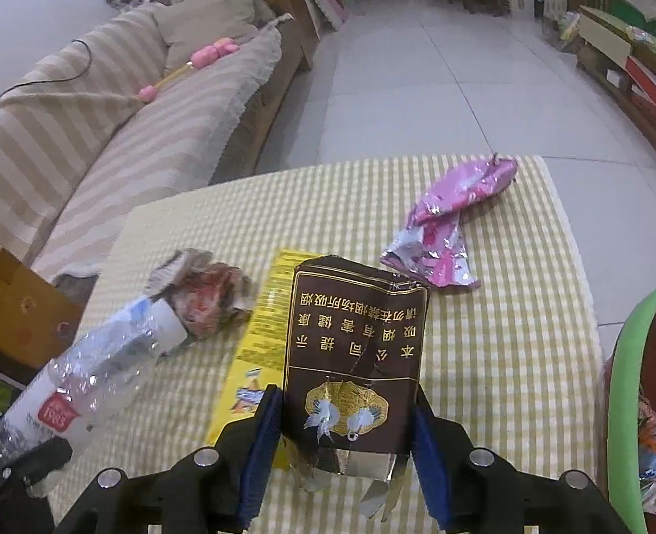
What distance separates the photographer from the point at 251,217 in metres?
0.34

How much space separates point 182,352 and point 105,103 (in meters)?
1.18

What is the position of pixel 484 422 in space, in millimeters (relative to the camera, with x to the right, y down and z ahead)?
(99, 95, 176)

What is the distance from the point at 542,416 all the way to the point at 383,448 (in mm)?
144

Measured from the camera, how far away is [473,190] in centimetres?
24.0

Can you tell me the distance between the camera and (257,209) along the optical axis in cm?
34.8

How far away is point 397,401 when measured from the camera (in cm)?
9.8

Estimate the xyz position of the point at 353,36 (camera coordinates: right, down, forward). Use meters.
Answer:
(0.161, -1.703, 2.023)

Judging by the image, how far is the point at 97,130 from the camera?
0.92m

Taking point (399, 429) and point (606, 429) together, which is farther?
point (606, 429)

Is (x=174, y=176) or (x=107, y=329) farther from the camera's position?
(x=174, y=176)

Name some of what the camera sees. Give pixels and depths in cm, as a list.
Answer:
- striped sofa (98, 137): 92.7 cm
- crumpled wrapper (212, 295): 24.5 cm
- brown cigarette pack (355, 360): 10.8 cm
- pink foil wrapper (451, 218): 24.9 cm

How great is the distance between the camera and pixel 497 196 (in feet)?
0.90

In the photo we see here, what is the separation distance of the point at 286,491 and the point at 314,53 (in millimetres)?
2360

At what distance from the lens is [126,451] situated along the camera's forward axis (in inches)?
8.97

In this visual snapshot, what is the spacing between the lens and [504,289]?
222 mm

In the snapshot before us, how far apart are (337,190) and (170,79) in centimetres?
130.6

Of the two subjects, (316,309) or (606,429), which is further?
(606,429)
